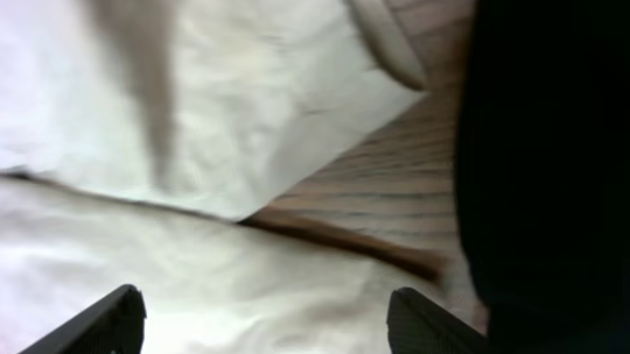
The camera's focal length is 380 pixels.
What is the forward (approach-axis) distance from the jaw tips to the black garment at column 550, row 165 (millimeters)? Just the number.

40

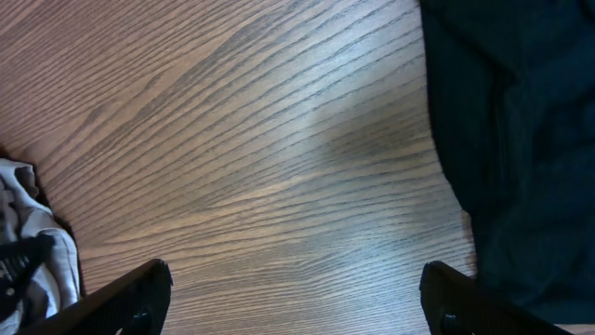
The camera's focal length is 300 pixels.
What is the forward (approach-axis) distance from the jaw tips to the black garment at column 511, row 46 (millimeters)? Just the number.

108

